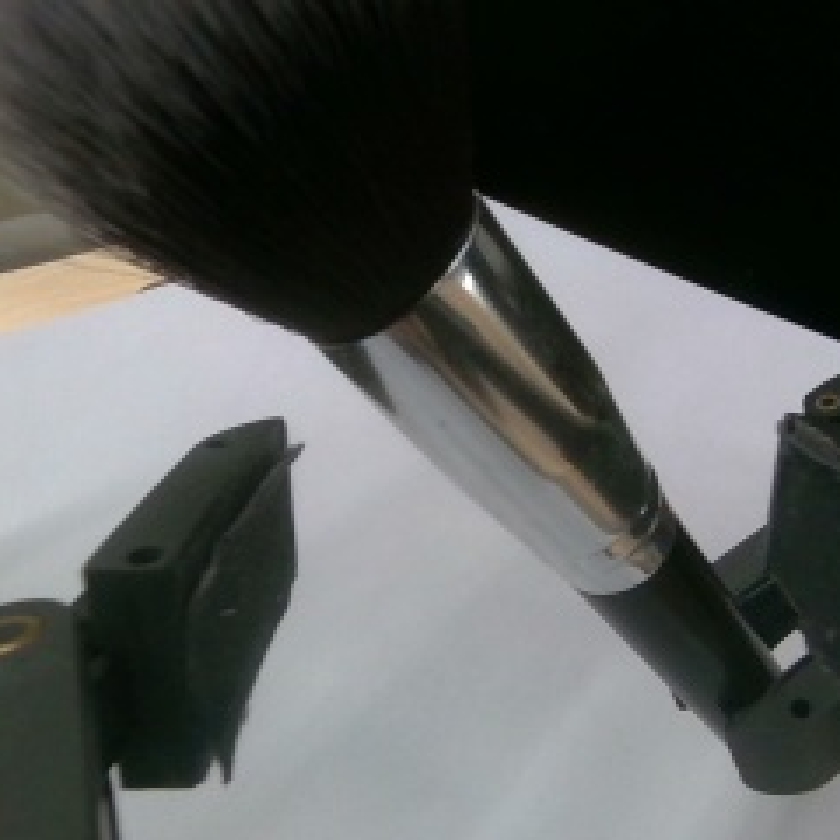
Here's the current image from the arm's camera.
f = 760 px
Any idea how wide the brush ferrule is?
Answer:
0.019 m
